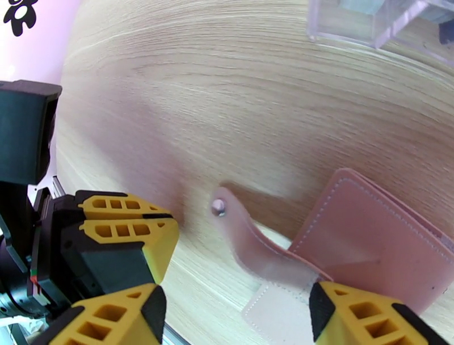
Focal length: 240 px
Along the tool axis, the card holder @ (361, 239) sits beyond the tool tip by 0.7 cm.
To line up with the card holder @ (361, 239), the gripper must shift right.
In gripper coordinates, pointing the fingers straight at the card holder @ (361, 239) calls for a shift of 5.0 cm right and 2.3 cm up.
